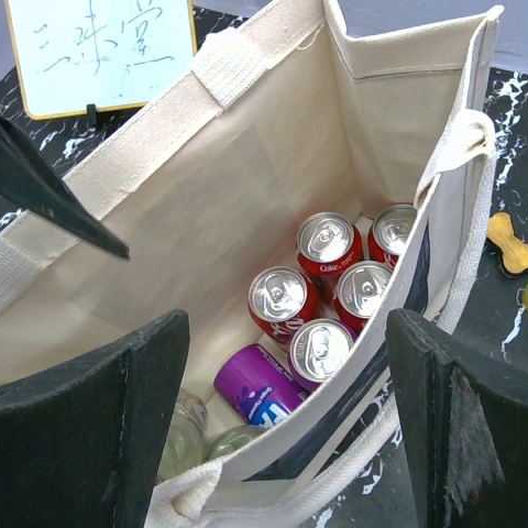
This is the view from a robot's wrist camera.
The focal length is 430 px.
Moving straight along its axis, the tool tip reaches the level of the purple beverage can after three inches.
